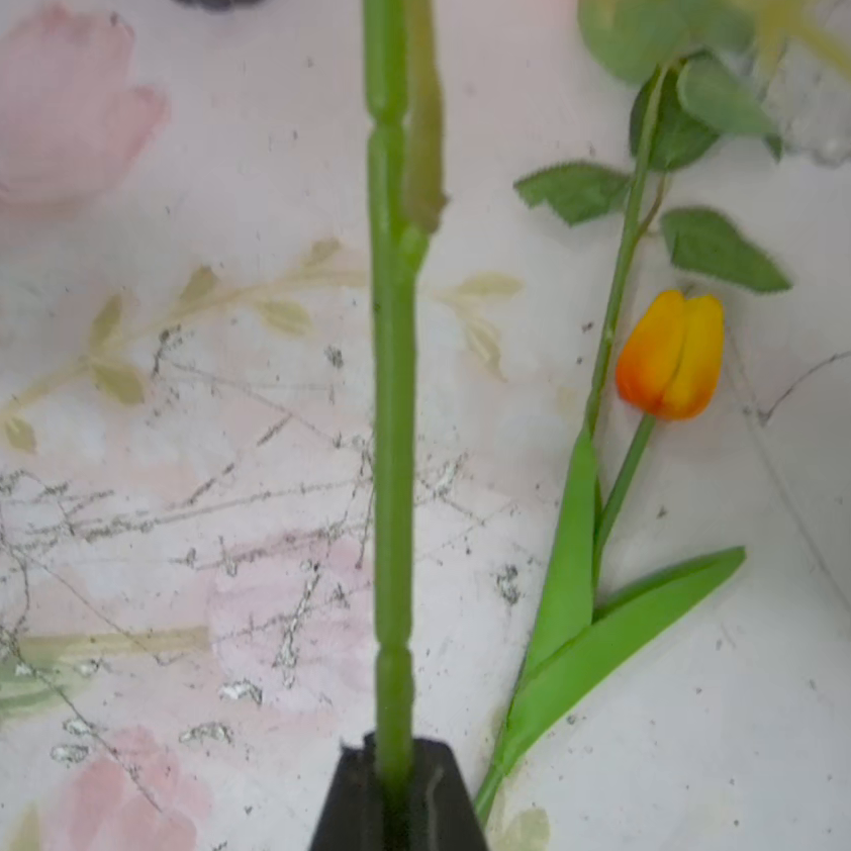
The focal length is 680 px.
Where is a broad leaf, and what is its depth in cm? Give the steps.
Pixel: (711, 249)
Opposite edges: (661, 229), (775, 263)
Apparent size = √((775 - 661)² + (263 - 229)²) = 119 px
Real size ≈ 4.3 cm
Distance from the camera = focal length × real size / apparent size = 680 × 4.3 / 119 = 24.6 cm
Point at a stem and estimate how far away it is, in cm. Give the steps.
Pixel: (643, 435)
Opposite edges: (594, 554), (650, 414)
Apparent size = √((650 - 594)² + (554 - 414)²) = 151 px
Real size ≈ 5.1 cm
Distance from the camera = focal length × real size / apparent size = 680 × 5.1 / 151 = 23.0 cm
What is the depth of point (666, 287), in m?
0.274
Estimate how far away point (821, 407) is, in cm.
25.6
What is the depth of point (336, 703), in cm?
25.9
